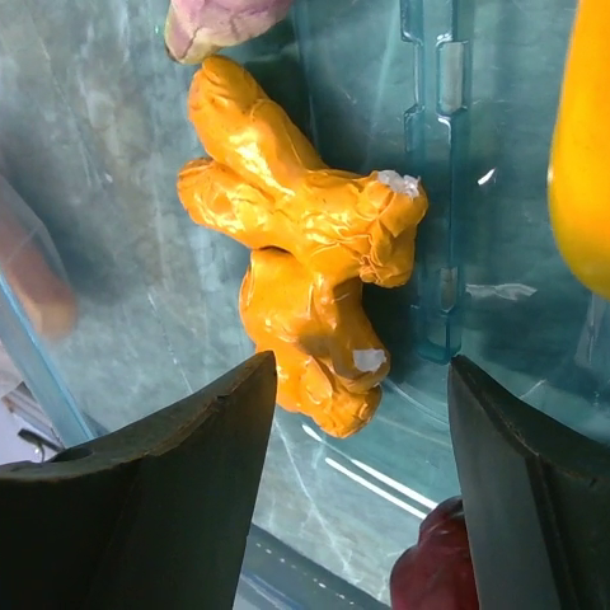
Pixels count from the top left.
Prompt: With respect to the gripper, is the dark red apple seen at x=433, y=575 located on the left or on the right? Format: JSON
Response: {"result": "right"}

